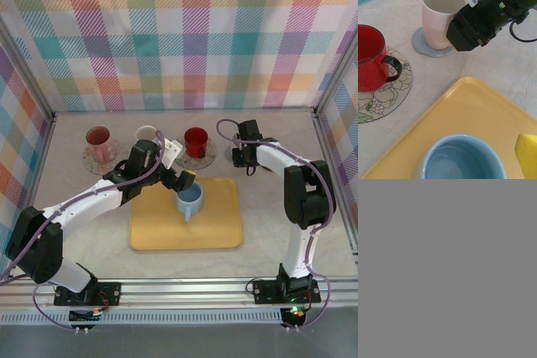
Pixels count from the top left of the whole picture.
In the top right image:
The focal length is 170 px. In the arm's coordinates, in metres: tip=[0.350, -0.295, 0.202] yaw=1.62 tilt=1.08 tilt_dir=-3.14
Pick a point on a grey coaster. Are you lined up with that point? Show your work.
Grey coaster: pixel (426, 50)
Spot straight below the gripper: (425, 169)
Offset right in the image ~ 0.002 m
Offset up in the image ~ 0.248 m
Image right, in the arm's axes = (cos(yaw), sin(yaw)) = (cos(1.62), sin(1.62)) = (-0.049, 0.999)
Image up, in the arm's axes = (-sin(yaw), cos(yaw)) = (-0.999, -0.049)
Move = offset right * image right + offset up * image up = 0.002 * (-0.049, 0.999) + 0.248 * (-0.999, -0.049) = (-0.248, -0.010) m
New position = tip + move = (0.350, -0.295) + (-0.248, -0.010) = (0.102, -0.305) m
Distance to move = sqrt((-0.248)**2 + (-0.010)**2) = 0.248 m
Lined up (within 0.02 m)? 0.248 >= 0.02, so no
